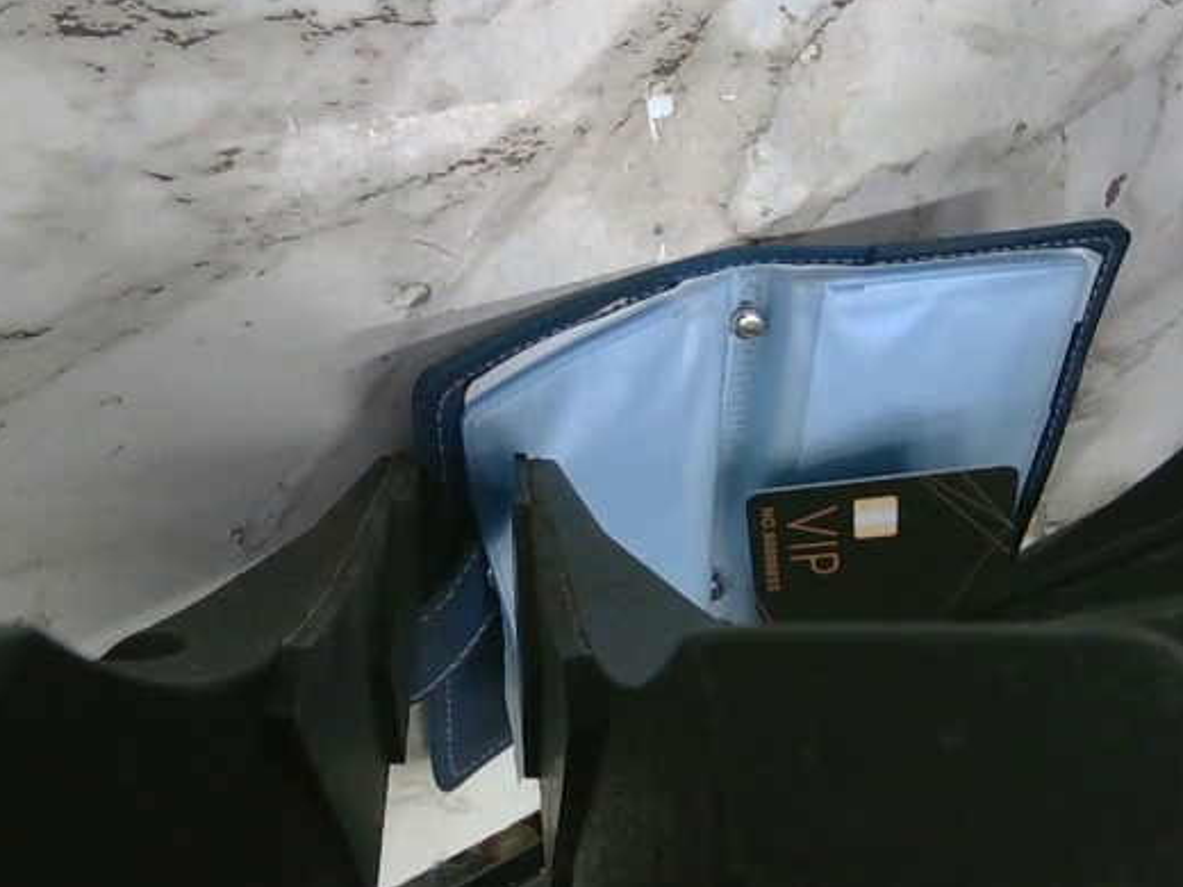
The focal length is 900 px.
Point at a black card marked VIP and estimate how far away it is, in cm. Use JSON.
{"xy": [886, 542], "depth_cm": 18.9}
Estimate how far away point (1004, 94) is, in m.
0.198
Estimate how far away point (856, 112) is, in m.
0.175
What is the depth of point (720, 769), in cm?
3.2
